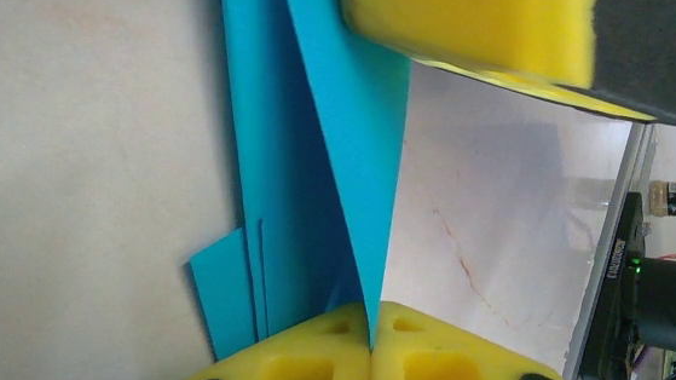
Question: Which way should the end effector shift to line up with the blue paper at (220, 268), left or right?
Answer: left

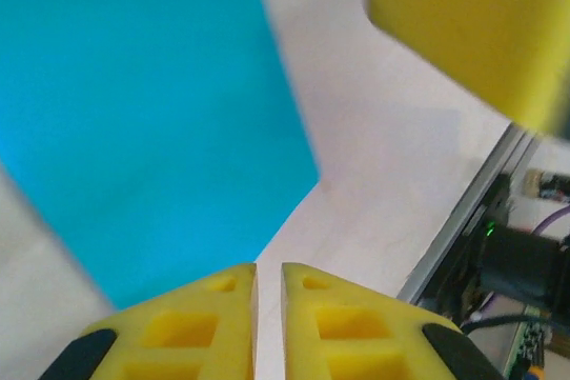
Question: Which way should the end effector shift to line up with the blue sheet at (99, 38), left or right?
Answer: left

